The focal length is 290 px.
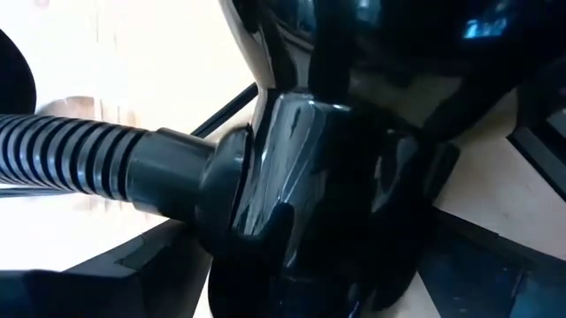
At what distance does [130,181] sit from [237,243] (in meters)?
0.036

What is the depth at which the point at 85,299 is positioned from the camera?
44 mm

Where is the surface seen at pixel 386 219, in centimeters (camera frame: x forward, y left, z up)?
(7.5, -2.7, -1.5)

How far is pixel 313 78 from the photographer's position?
65 mm

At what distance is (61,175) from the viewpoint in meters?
0.087

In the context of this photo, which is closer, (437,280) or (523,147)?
(437,280)

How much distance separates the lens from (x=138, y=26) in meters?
0.238

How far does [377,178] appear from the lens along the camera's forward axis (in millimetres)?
72

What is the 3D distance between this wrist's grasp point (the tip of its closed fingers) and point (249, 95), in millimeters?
89

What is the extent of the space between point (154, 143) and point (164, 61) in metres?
0.151

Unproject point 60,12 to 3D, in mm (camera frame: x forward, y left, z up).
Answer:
(297, 236, 156)

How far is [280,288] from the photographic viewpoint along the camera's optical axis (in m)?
0.076

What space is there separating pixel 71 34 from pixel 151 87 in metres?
0.148

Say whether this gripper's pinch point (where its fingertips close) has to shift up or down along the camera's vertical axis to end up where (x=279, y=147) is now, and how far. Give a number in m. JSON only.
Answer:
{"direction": "up", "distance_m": 0.023}

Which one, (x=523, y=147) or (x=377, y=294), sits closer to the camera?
(x=377, y=294)

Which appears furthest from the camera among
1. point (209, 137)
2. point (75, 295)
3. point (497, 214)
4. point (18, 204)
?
point (18, 204)

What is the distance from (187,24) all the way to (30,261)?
19.2 cm

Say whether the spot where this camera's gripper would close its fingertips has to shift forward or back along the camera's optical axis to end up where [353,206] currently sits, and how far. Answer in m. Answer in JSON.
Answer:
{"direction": "back", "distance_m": 0.037}

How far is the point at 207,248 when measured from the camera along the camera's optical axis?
7.8 cm

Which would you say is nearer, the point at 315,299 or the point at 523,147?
the point at 315,299

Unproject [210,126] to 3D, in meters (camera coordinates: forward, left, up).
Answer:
(0.170, 0.044, 0.021)

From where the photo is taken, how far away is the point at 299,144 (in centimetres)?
6.9

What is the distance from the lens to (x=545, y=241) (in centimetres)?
9.9

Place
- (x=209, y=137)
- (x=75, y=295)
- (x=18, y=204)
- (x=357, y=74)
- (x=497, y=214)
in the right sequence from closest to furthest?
(x=75, y=295), (x=357, y=74), (x=497, y=214), (x=209, y=137), (x=18, y=204)

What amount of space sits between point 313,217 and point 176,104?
149 mm

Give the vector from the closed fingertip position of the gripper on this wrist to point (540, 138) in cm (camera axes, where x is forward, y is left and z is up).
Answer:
(0.2, -9.0, 2.8)

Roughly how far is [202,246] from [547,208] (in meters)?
0.121
